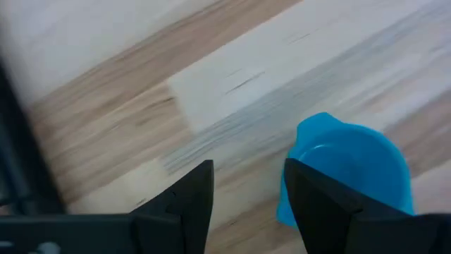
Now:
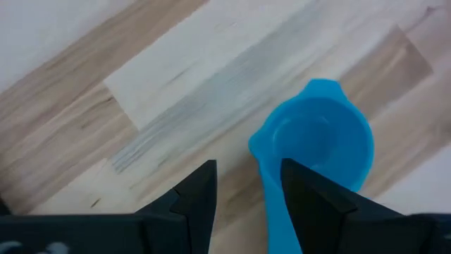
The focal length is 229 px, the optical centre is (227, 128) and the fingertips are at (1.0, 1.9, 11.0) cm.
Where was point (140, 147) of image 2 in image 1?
[194, 152]
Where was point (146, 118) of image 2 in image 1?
[203, 124]
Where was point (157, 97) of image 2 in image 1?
[216, 104]
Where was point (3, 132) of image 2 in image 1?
[67, 117]
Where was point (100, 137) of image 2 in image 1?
[155, 136]
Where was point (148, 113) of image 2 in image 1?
[205, 119]
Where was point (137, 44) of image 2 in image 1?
[203, 48]
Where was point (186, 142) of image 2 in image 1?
[240, 154]
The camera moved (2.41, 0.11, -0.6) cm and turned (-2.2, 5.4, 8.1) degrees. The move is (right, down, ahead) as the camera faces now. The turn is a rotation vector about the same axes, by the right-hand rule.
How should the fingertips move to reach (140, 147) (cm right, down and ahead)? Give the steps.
In image 1: (194, 152)
Lens distortion: small
Without the rotation = (194, 152) rotated by (2.2, -5.4, -8.1) degrees = (175, 150)
Shift in x = 175 − 140 = 35 px
Pixels from centre = 175 − 227 = -52 px
Depth = (focal length × move right − pixels from centre × move ahead) ÷ shift = (229 × 2.41 − (-52) × (-0.6)) ÷ 35 = (551.89 − 31.2) ÷ 35 = 520.69 ÷ 35 = 14.9 cm
Right of the camera = (x − centre x) × depth ÷ focal length = (140 − 227) × 14.9 ÷ 229 = -5.7 cm
Down from the camera = (y − centre y) × depth ÷ focal length = (147 − 128) × 14.9 ÷ 229 = 1.2 cm
Offset = (right, down, depth) − fingertips = (-5.7, 1.2, 14.9) − (1.0, 1.9, 11.0) = (-6.7, -0.7, 3.9) cm
Between the fingers? no
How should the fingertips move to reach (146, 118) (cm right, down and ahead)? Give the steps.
In image 1: (203, 124)
Lens distortion: small
Without the rotation = (203, 124) rotated by (2.2, -5.4, -8.1) degrees = (180, 120)
Shift in x = 180 − 146 = 34 px
Pixels from centre = 180 − 227 = -47 px
Depth = (focal length × move right − pixels from centre × move ahead) ÷ shift = (229 × 2.41 − (-47) × (-0.6)) ÷ 34 = (551.89 − 28.2) ÷ 34 = 523.69 ÷ 34 = 15.4 cm
Right of the camera = (x − centre x) × depth ÷ focal length = (146 − 227) × 15.4 ÷ 229 = -5.4 cm
Down from the camera = (y − centre y) × depth ÷ focal length = (118 − 128) × 15.4 ÷ 229 = -0.7 cm
Offset = (right, down, depth) − fingertips = (-5.4, -0.7, 15.4) − (1.0, 1.9, 11.0) = (-6.4, -2.6, 4.4) cm
Between the fingers? no
